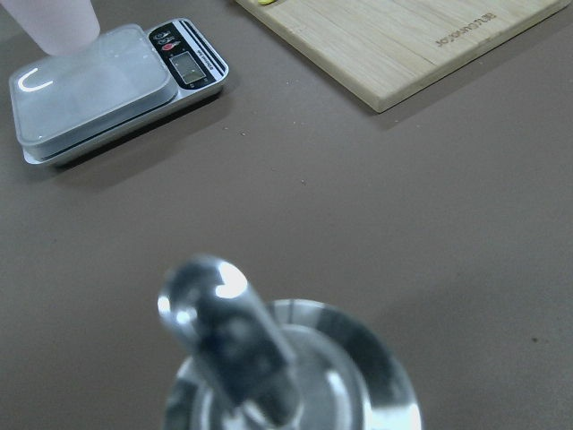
[INFO] shallower of the point at [86, 250] and the point at [153, 67]: the point at [86, 250]
[INFO] shallower of the point at [98, 141] and the point at [89, 268]: the point at [89, 268]
[INFO] shallower of the point at [409, 94] and the point at [302, 305]: the point at [302, 305]
[INFO] range the point at [302, 305] to the point at [98, 141]: 244 mm
[INFO] range to the point at [531, 73]: 360 mm
